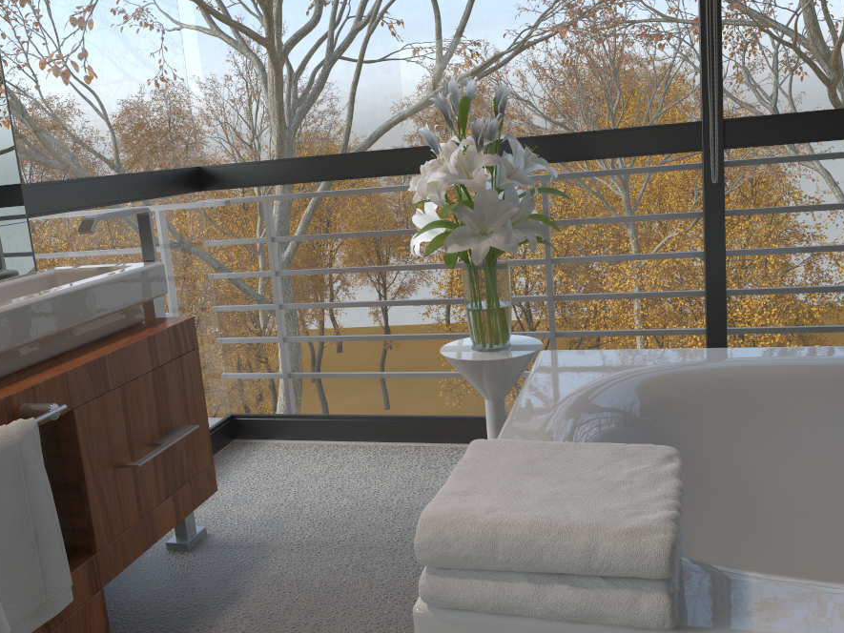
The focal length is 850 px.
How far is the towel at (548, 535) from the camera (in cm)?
115.5
